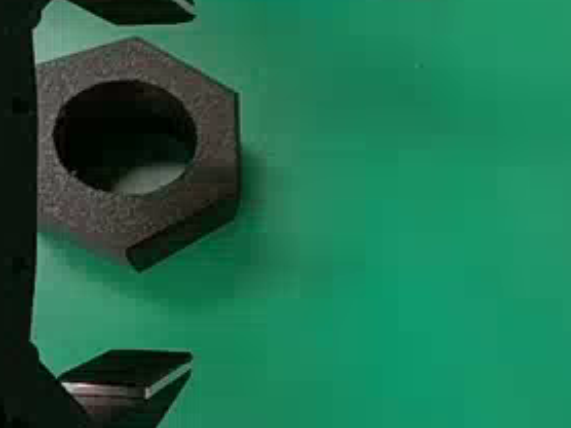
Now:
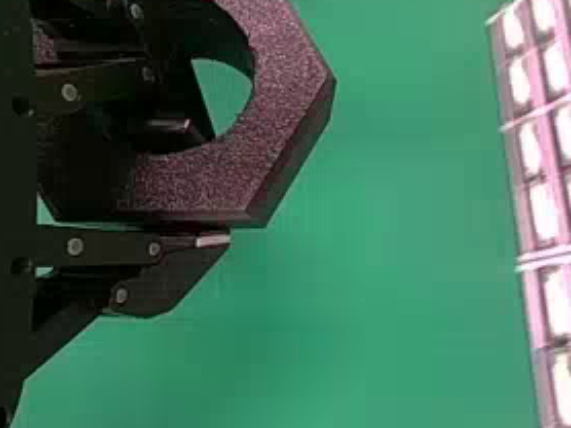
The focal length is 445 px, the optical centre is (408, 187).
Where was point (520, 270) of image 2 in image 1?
out of view
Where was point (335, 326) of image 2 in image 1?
[478, 364]
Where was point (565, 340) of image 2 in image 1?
out of view
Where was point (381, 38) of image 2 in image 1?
[525, 27]
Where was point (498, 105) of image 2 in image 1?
out of view
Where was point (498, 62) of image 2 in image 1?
out of view
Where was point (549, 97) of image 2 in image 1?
out of view
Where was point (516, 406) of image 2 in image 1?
out of view
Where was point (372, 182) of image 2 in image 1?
[519, 195]
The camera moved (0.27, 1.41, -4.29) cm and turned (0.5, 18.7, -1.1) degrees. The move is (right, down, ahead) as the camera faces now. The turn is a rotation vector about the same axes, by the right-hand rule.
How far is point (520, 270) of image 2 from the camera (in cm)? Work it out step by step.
Same point in image 1: out of view, so can't triangulate
Estimated depth ≈ 47.9 cm
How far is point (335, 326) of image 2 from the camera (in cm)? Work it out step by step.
Same point in image 1: (478, 364)
Lens distortion: small
Corrected for the turn = (478, 364) rotated by (-0.5, -18.7, 1.1) degrees = (328, 369)
Shift in y = 369 − 326 = 43 px
Pixels from centre = 369 − 187 = 182 px
Depth = (focal length × move down − pixels from centre × move ahead) / shift = (445 × 1.41 − 182 × (-4.29)) / 43 = (627.45 − (-780.78)) / 43 = 1408.23 / 43 = 32.7 cm
